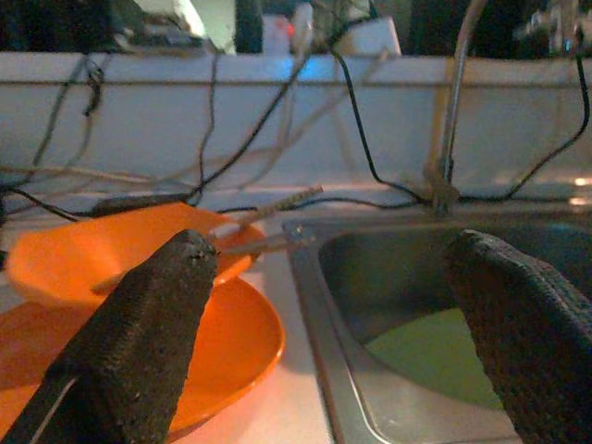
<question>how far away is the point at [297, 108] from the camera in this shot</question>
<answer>56.2cm</answer>
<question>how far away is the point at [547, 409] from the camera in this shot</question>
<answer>6.5cm</answer>
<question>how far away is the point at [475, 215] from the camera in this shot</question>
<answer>60.5cm</answer>
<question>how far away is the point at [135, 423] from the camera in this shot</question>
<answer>6.2cm</answer>
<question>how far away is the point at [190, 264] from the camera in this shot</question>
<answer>8.5cm</answer>
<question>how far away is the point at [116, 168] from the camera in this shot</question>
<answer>57.0cm</answer>
